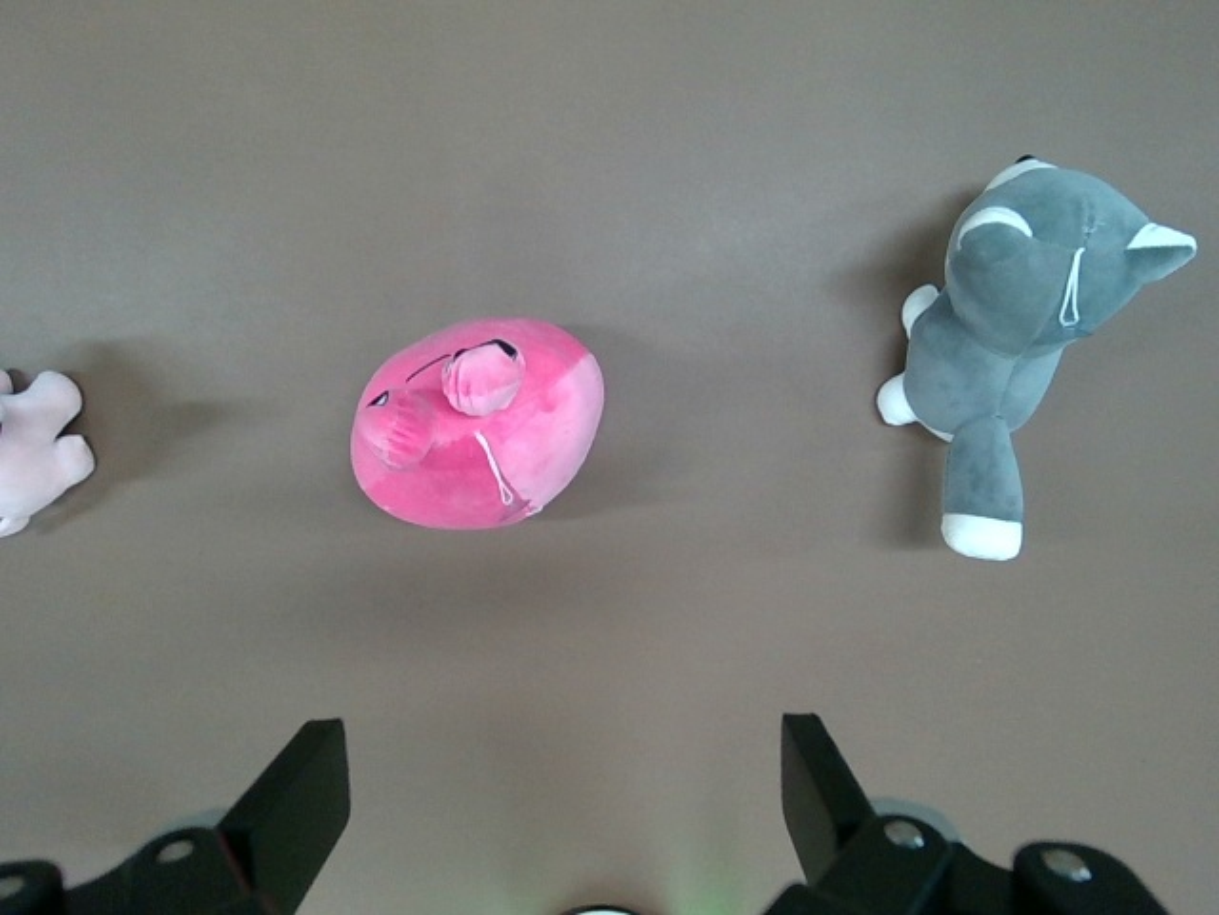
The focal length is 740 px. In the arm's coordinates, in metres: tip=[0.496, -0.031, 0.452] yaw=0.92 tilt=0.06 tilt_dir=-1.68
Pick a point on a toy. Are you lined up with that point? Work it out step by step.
Toy: at (477, 424)
Where the gripper would land: (621, 452)
Error right in the image ≈ -0.087 m
Error up in the image ≈ 0.040 m
Image right, in the arm's axes = (cos(yaw), sin(yaw)) = (cos(0.92), sin(0.92)) = (0.606, 0.796)
Image up, in the arm's axes = (-sin(yaw), cos(yaw)) = (-0.796, 0.606)
Move = error right * image right + error up * image up = -0.087 * (0.606, 0.796) + 0.040 * (-0.796, 0.606) = (-0.085, -0.045) m
Goal = tip + move = (0.496, -0.031) + (-0.085, -0.045) = (0.411, -0.076) m
Distance to move = sqrt((-0.085)^2 + (-0.045)^2) = 0.096 m
Lined up (within 0.02 m)? 0.096 >= 0.02, so no
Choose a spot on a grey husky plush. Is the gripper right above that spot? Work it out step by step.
Grey husky plush: at (1052, 252)
Where the gripper would land: (621, 452)
Error right in the image ≈ 0.262 m
Error up in the image ≈ 0.141 m
Image right, in the arm's axes = (cos(yaw), sin(yaw)) = (cos(0.92), sin(0.92)) = (0.606, 0.796)
Image up, in the arm's axes = (-sin(yaw), cos(yaw)) = (-0.796, 0.606)
Move = error right * image right + error up * image up = 0.262 * (0.606, 0.796) + 0.141 * (-0.796, 0.606) = (0.047, 0.294) m
Goal = tip + move = (0.496, -0.031) + (0.047, 0.294) = (0.543, 0.263) m
Distance to move = sqrt(0.047^2 + 0.294^2) = 0.298 m
Lined up (within 0.02 m)? 0.298 >= 0.02, so no
